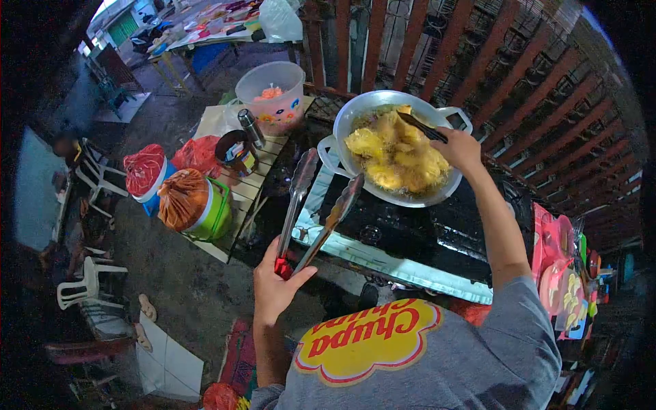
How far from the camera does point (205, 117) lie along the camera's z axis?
0.939 m

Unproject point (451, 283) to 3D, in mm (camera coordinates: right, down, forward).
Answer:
(354, 217, 551)

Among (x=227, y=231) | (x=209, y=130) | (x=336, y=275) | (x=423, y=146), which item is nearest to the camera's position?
(x=423, y=146)

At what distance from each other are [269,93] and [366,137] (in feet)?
2.227

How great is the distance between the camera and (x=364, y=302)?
1188mm

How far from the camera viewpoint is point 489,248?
29.1cm

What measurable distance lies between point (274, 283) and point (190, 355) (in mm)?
1642

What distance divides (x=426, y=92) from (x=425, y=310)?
1263 mm

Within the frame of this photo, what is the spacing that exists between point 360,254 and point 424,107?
455 millimetres

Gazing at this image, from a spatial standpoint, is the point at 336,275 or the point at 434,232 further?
the point at 336,275

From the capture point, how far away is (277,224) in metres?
1.286

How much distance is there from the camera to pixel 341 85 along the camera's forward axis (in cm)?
114.7

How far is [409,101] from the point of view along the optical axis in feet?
1.621

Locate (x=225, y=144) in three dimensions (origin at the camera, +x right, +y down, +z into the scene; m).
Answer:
(-0.500, -0.310, 0.825)

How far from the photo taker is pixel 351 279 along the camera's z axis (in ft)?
4.078

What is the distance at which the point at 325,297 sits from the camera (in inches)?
46.84

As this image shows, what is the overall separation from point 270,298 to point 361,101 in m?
0.485

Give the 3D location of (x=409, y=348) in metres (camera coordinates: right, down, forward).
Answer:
(0.086, 0.158, 0.196)

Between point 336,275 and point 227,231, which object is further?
point 336,275

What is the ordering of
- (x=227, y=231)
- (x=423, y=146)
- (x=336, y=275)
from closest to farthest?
(x=423, y=146) → (x=227, y=231) → (x=336, y=275)

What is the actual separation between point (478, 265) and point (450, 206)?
0.207m

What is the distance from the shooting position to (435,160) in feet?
1.541
